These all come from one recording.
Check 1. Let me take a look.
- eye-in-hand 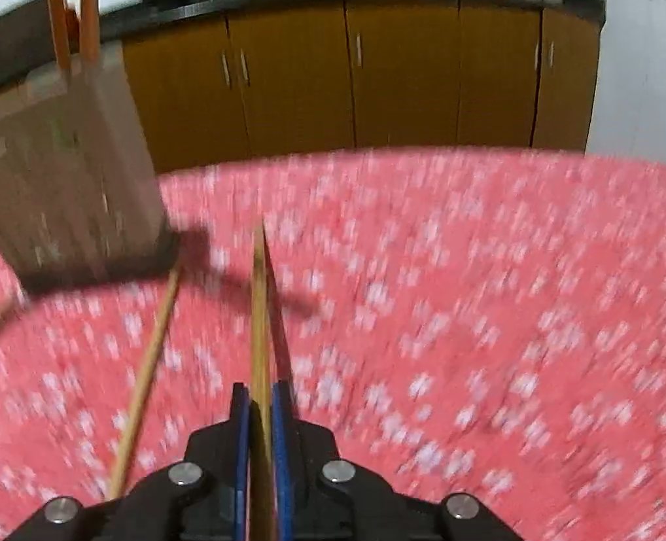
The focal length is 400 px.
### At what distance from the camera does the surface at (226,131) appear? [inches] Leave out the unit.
50.7

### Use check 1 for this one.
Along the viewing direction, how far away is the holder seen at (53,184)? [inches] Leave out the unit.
7.5

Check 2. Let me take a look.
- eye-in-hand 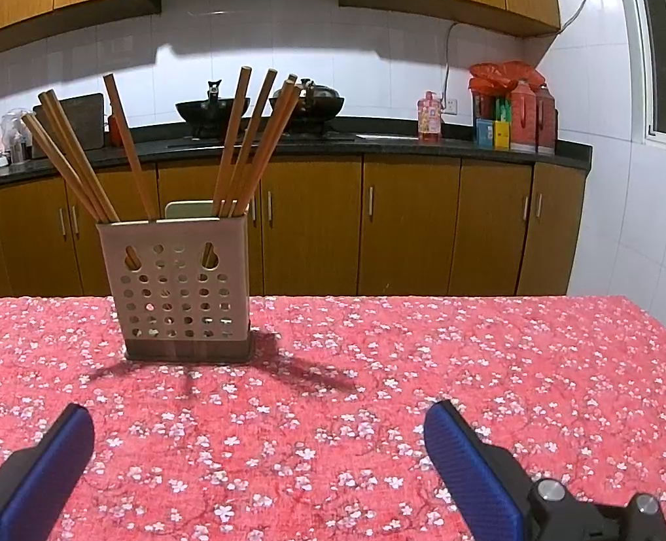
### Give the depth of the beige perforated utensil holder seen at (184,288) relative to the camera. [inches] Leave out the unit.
13.2

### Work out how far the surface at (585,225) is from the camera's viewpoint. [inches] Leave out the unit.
67.4

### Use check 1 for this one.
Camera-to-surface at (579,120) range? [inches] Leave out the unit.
58.7

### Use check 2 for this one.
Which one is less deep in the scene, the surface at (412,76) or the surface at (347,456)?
surface at (347,456)

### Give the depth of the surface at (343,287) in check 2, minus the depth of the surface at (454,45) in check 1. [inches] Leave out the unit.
15.6

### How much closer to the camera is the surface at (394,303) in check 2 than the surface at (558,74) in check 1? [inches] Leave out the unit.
32.6

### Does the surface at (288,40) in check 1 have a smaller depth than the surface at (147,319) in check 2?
No.

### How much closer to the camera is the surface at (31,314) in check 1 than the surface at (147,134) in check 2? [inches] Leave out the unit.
60.1

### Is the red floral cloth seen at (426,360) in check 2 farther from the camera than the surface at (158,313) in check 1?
Yes.

